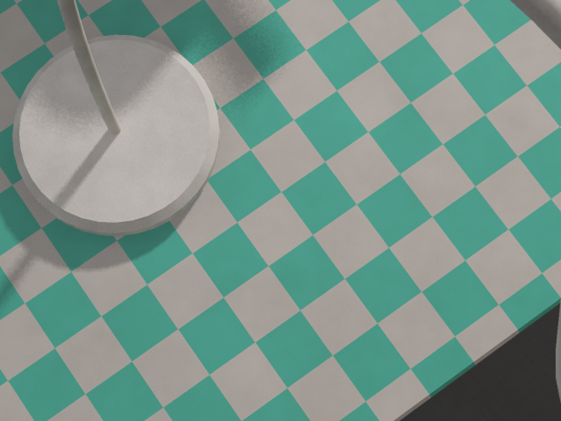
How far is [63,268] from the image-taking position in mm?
665

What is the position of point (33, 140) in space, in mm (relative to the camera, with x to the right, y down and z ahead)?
(-141, -40, 663)

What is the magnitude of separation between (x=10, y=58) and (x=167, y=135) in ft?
0.37

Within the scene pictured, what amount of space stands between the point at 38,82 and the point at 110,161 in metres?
0.06

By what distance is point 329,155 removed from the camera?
0.68 m

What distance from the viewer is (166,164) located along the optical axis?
25.99 inches

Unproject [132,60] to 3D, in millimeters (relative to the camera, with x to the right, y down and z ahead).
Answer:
(-86, -88, 674)

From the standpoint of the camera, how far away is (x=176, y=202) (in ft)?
2.15

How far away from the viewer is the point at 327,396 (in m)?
0.65

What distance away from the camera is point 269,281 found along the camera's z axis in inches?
26.12

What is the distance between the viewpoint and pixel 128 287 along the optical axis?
0.66 m

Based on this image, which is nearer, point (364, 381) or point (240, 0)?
point (364, 381)

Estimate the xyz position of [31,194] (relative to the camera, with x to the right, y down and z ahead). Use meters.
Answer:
(-0.145, -0.009, 0.675)

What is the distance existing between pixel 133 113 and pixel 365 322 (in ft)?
0.59

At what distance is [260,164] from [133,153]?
0.245ft

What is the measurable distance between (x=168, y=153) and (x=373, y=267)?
13.5 cm

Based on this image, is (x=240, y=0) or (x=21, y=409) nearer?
(x=21, y=409)

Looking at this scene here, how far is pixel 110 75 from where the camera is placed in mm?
672

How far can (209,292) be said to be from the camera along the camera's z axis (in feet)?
2.17
